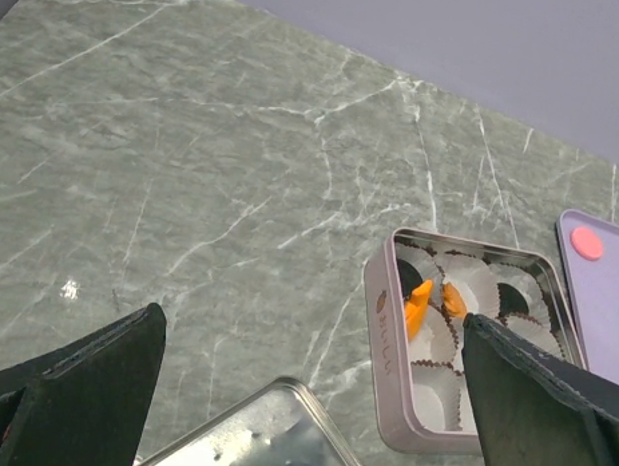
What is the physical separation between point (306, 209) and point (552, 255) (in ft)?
1.000

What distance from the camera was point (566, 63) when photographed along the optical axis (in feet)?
2.179

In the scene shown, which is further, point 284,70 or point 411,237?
point 284,70

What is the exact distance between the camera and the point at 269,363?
412 millimetres

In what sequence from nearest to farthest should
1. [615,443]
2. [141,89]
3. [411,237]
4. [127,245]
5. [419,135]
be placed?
1. [615,443]
2. [127,245]
3. [411,237]
4. [141,89]
5. [419,135]

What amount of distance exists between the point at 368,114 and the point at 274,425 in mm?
386

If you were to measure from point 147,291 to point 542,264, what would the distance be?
0.374 metres

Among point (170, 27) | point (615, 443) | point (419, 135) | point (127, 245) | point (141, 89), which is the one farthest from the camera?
point (419, 135)

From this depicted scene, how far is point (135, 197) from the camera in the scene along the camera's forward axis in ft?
1.499

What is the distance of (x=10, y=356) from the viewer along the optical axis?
0.355m

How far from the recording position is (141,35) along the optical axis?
57.1cm

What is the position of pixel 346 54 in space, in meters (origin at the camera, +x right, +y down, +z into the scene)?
(0.049, -0.228, 0.681)

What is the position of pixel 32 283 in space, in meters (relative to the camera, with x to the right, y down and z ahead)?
(-0.202, 0.037, 0.388)

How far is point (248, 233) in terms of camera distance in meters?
0.475

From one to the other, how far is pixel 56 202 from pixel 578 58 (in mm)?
621

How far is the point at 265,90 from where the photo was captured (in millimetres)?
589

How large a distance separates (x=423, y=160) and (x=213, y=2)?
0.315 meters

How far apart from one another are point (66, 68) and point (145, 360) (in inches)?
18.11

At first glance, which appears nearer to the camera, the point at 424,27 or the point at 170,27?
the point at 170,27

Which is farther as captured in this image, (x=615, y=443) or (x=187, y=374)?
(x=187, y=374)

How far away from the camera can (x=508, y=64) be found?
678mm

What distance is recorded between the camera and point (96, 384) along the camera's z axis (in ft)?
0.357

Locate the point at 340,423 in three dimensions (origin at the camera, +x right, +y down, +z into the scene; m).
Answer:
(0.024, 0.150, 0.403)
